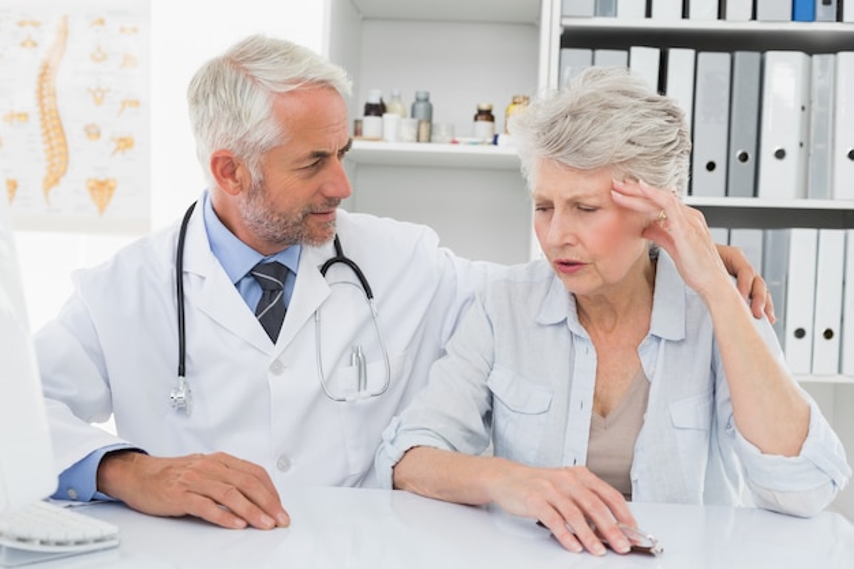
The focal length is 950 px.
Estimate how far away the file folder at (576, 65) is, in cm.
209.4
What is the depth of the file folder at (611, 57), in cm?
210.0
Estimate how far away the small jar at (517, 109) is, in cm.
216.4
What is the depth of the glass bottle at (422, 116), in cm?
223.6
